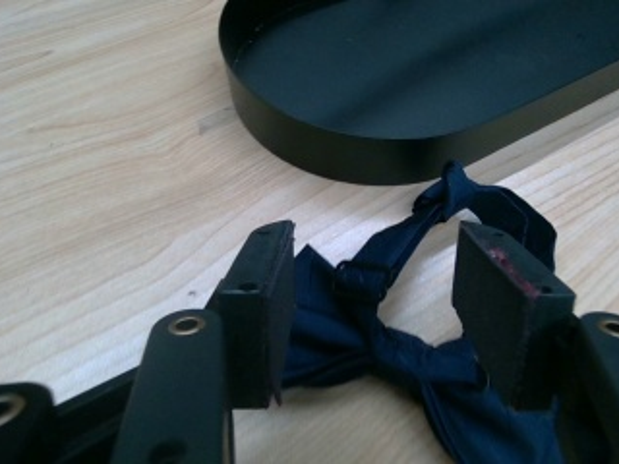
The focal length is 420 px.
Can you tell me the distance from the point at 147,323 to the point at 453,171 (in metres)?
0.129

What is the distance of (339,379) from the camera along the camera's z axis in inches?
5.49

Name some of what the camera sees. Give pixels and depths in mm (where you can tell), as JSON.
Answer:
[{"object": "black tray", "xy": [360, 145], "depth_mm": 167}, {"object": "navy bow tie", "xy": [380, 327]}]

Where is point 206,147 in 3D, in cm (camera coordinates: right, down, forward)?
(-4.9, -4.0, 20.2)

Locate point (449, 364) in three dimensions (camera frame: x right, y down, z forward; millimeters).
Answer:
(40, 38, 118)

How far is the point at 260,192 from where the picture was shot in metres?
0.188

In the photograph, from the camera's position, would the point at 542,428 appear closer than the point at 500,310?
No

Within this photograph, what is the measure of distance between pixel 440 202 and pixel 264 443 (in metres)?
0.108

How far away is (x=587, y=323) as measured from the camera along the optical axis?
0.066 metres

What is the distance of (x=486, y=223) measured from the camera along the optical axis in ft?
0.559

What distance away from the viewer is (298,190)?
18.8 centimetres

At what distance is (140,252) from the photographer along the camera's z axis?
0.567ft

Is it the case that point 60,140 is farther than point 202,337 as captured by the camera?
Yes

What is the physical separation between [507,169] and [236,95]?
0.130 m

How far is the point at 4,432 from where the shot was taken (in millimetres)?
53

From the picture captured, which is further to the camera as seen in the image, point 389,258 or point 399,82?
point 399,82

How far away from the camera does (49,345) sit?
0.154 metres

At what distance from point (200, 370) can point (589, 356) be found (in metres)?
0.059
